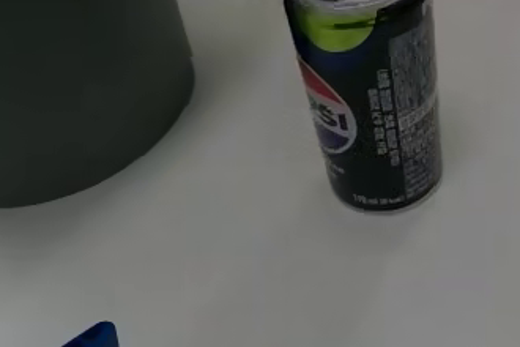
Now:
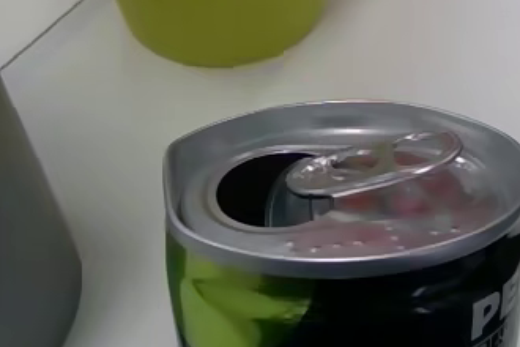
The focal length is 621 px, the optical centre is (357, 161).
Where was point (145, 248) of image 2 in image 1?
[253, 55]
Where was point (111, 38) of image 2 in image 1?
out of view
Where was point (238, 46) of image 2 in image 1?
out of view
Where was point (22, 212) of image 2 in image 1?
out of view
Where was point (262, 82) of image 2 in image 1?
out of view
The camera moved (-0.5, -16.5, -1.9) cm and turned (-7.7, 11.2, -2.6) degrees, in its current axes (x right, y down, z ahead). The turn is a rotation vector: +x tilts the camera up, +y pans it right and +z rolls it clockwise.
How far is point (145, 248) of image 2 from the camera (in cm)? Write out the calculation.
Match in image 1: (253, 55)
Lens distortion: small
Without the rotation = (253, 55) rotated by (7.7, -11.2, 2.6) degrees = (124, -50)
Parallax in y = -50 - 248 = -298 px
Pixels from centre = -50 - 161 = -211 px
Depth = (focal length * move down - pixels from centre * move ahead) / parallax = (621 * (-16.5) - (-211) * (-1.9)) / (-298) = (-10246.5 - 400.9) / (-298) = -10647.4 / (-298) = 35.7 cm
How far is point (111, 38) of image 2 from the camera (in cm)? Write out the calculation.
Match in image 1: out of view, so can't triangulate
Depth: about 46.0 cm
